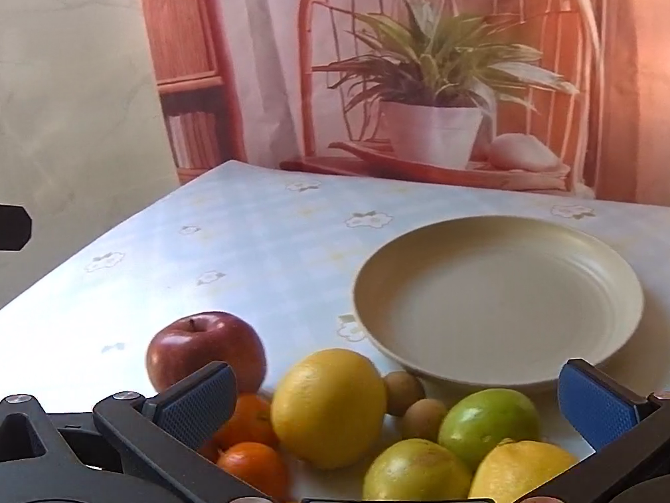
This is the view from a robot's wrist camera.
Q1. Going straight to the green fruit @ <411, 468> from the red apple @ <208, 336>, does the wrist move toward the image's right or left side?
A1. right

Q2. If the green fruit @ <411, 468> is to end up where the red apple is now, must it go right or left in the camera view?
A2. left

